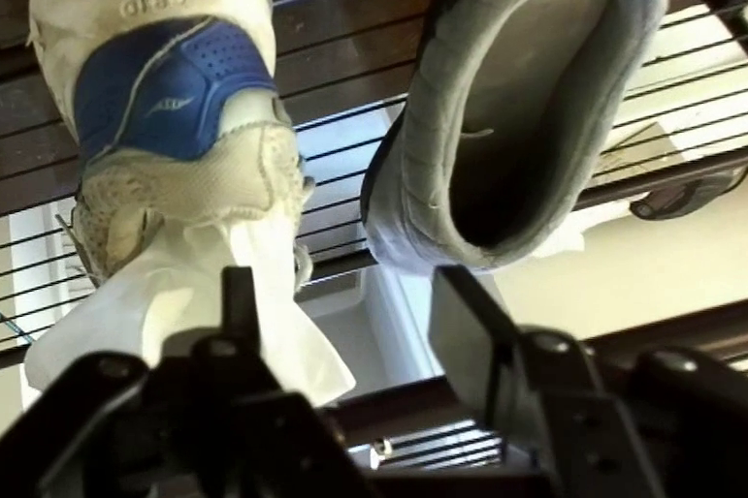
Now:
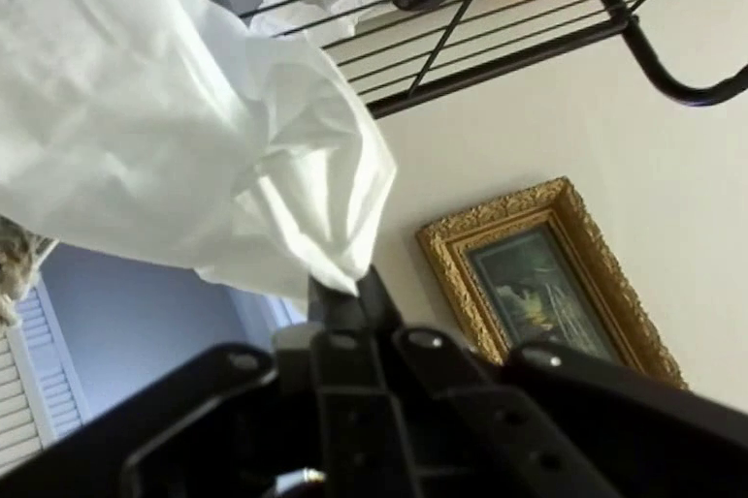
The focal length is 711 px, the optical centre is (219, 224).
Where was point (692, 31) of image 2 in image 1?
out of view
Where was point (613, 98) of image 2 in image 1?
out of view
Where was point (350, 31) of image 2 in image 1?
[577, 241]
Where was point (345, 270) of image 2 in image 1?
moved
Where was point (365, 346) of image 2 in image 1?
on the gripper
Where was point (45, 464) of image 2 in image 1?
on the gripper
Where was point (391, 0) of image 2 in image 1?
[625, 213]
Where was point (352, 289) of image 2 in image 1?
moved
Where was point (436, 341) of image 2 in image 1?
on the gripper
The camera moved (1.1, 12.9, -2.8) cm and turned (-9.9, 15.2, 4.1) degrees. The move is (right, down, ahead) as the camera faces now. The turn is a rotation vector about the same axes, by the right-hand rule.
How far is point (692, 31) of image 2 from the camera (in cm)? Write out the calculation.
Match in image 1: out of view, so can't triangulate
Estimated depth ≈ 148.7 cm
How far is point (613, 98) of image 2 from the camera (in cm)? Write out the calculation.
Match in image 1: out of view, so can't triangulate
Estimated depth ≈ 146.9 cm
